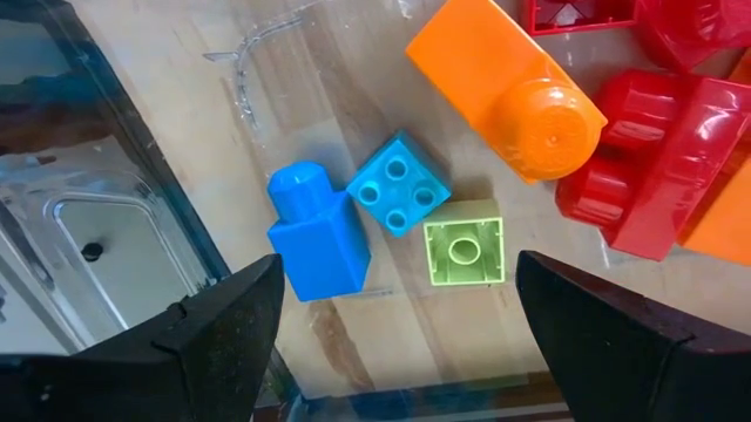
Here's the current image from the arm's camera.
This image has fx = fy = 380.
(1) Turn the picture a quarter turn clockwise: would the blue brick at (x=317, y=235) be below or above the light green brick at (x=462, y=227)? Return JSON.
Solution: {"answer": "above"}
(2) Which side of the light green brick at (x=462, y=227), right or left from the camera's view, can a gripper come in from sideways with no risk of bumping the blue brick at (x=317, y=235)? Return JSON.
Solution: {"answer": "right"}
